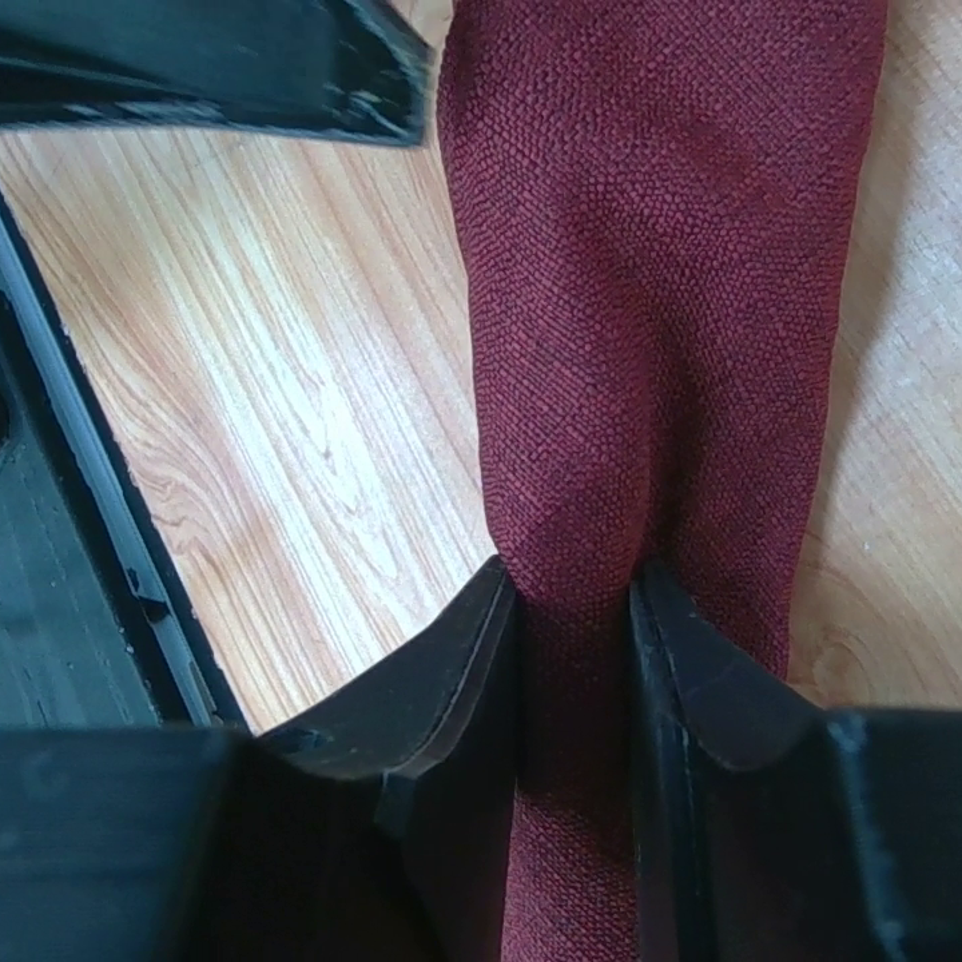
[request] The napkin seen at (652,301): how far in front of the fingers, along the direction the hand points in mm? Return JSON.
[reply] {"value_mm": 22}
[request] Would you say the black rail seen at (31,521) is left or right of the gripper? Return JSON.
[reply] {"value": "left"}
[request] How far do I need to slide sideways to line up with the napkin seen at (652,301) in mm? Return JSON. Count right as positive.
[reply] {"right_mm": 13}
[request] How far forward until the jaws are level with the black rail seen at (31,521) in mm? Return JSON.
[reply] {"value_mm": 99}
